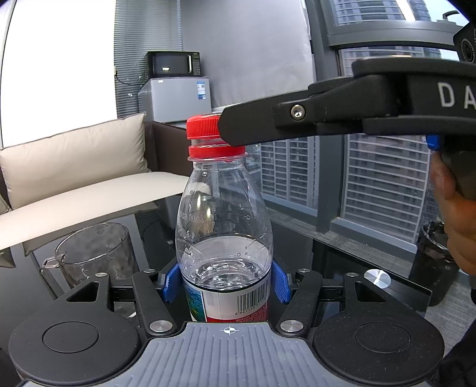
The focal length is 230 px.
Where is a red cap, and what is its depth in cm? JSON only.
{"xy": [200, 126], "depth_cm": 11.7}
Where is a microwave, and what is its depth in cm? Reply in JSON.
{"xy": [164, 63], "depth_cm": 143.1}
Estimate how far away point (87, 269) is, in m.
0.156
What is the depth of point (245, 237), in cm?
12.8
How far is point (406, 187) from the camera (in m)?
0.834
